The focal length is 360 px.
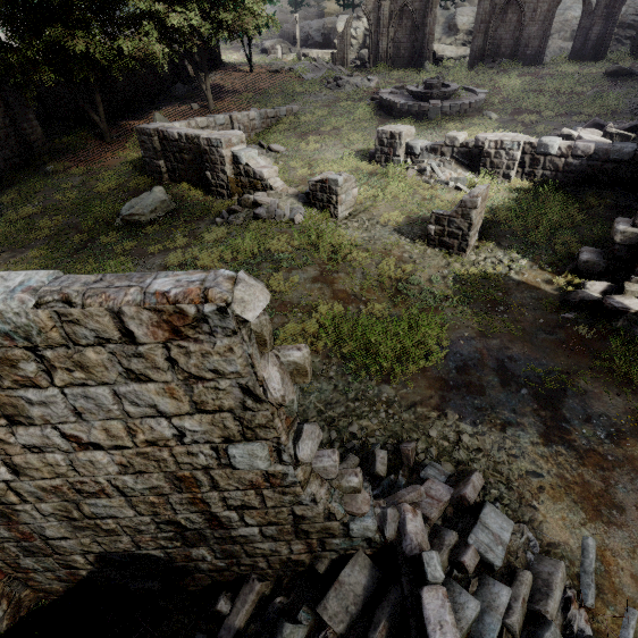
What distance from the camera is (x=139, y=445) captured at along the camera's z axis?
3.49 m

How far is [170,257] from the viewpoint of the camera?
447 inches

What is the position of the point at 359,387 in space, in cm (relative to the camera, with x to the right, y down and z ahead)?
(90, 151, 799)

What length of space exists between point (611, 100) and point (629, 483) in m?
20.1

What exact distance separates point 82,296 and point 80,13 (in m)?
23.9

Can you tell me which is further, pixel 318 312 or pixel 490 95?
pixel 490 95

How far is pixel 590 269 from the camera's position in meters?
9.40

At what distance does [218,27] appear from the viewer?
74.0 ft

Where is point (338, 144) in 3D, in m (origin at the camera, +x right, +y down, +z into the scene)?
(1.09, -9.25, 19.07)

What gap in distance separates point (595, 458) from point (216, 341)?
7.04 metres

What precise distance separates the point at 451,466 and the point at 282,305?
5.46m

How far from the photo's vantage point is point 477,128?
17748mm

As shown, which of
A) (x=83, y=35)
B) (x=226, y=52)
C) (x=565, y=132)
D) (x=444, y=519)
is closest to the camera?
(x=444, y=519)

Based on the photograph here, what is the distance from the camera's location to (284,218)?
13074 millimetres

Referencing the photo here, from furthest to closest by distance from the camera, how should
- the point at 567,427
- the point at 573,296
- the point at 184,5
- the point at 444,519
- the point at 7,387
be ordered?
the point at 184,5
the point at 573,296
the point at 567,427
the point at 444,519
the point at 7,387

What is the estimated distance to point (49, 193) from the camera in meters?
18.4

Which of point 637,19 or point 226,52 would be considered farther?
point 226,52

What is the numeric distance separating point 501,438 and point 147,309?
6.63 metres

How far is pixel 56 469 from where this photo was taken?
145 inches

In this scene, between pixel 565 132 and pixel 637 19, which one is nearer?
pixel 565 132

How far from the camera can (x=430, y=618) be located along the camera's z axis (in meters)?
3.98

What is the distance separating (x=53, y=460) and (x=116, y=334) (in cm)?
183

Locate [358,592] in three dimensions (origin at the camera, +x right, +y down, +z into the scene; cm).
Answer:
(52, 353, 475)
